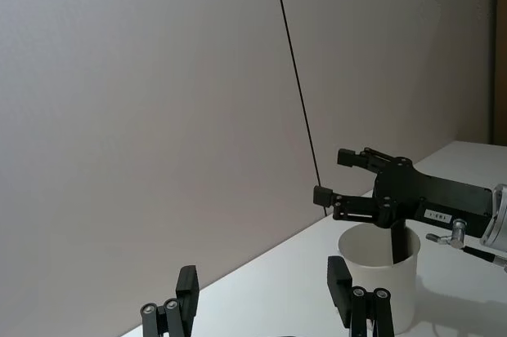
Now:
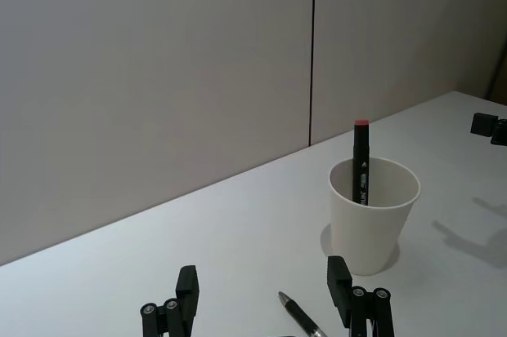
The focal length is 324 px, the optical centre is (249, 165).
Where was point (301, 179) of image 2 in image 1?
[321, 250]
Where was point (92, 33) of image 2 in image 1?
[126, 157]
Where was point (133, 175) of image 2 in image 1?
[168, 269]
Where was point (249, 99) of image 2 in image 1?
[261, 185]
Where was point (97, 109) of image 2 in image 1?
[133, 216]
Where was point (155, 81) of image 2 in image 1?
[179, 184]
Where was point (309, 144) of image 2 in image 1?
[325, 214]
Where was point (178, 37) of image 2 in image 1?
[193, 146]
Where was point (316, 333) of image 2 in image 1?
out of view
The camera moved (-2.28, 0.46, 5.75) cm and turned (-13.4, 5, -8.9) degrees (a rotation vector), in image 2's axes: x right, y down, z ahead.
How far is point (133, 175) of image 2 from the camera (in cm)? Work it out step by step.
In image 1: (168, 269)
Lens distortion: small
With the camera's turn undone = (168, 269) rotated by (13.4, -5, 8.9) degrees = (132, 176)
Disparity in x = 132 - 133 = -1 px, too small to triangulate
Depth by eye ≈ 44.2 cm
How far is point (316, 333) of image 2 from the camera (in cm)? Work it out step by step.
In image 1: out of view, so can't triangulate
Depth by eye ≈ 29.4 cm
